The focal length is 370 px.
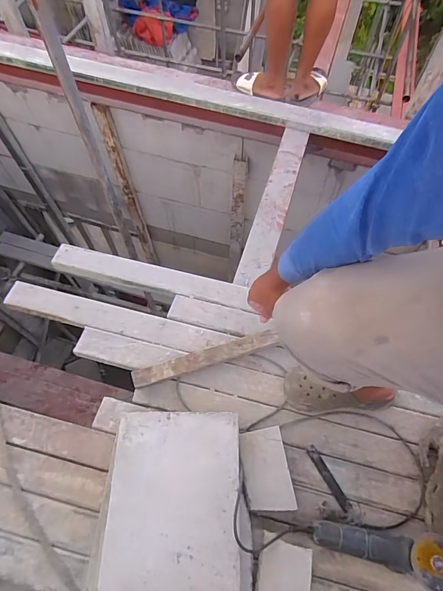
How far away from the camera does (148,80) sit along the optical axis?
161.8 centimetres

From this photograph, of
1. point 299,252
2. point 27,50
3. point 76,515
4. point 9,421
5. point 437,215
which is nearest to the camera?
point 437,215

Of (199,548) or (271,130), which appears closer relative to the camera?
(199,548)

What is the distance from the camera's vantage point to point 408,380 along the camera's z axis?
513 mm

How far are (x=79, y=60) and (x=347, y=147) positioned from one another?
50.72 inches

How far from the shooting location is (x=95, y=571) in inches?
30.25

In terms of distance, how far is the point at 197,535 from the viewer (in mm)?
760

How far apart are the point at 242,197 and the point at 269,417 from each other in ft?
5.07

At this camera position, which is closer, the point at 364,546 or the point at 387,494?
the point at 364,546

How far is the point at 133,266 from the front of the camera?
115.8 centimetres

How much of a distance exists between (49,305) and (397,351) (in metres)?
0.94

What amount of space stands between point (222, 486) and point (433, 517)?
490 mm

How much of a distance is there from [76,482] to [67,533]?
0.10 m

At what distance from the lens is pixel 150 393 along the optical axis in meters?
0.98

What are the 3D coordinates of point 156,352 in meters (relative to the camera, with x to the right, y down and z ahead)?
(-0.173, 0.154, 1.025)

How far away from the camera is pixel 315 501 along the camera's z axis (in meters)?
0.86

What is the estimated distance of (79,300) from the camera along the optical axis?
110.3 centimetres

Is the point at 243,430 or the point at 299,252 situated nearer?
the point at 299,252

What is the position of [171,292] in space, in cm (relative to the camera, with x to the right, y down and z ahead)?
(-14.7, -0.9, 112.3)

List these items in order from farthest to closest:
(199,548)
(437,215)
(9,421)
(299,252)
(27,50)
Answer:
(27,50), (9,421), (199,548), (299,252), (437,215)

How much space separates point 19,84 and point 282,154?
1.58 m

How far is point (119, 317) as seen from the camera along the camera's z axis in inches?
42.44

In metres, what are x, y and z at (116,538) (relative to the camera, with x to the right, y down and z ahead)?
(-0.199, 0.464, 0.740)
